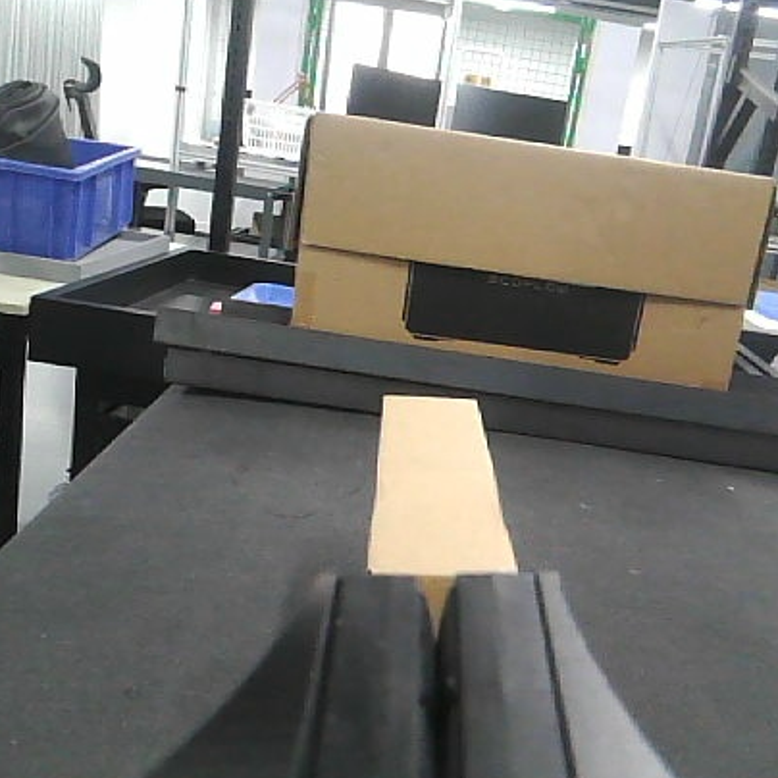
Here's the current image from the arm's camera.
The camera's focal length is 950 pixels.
- object length the package near (520, 251): 0.46 meters
- estimated depth of the package near (520, 251): 0.96 meters
- object width the package near (520, 251): 0.22 meters
